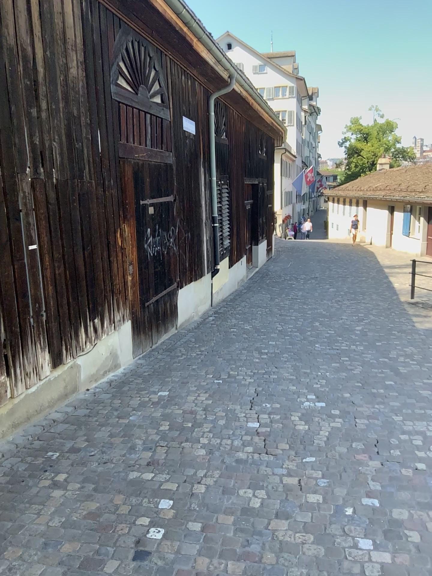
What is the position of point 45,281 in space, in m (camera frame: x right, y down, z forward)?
(-1.50, -0.04, 4.20)

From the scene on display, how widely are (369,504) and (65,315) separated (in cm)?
307

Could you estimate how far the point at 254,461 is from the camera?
11.1ft

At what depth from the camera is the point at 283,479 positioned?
312cm

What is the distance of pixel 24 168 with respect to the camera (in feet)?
12.6

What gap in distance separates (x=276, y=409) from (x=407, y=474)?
1.41 metres

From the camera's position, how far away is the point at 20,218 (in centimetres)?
384

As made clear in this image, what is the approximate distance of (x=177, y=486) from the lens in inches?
120

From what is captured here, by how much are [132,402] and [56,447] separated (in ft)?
3.49

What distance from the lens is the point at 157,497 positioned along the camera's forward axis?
2.93m

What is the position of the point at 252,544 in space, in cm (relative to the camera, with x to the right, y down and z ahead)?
(18, 133, 247)

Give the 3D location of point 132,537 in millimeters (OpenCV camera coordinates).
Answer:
(-444, 1327, 2535)

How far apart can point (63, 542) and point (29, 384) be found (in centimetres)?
177

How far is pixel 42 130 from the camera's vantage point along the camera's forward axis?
13.6 feet

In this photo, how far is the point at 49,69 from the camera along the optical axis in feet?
14.0

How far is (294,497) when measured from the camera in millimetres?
2902
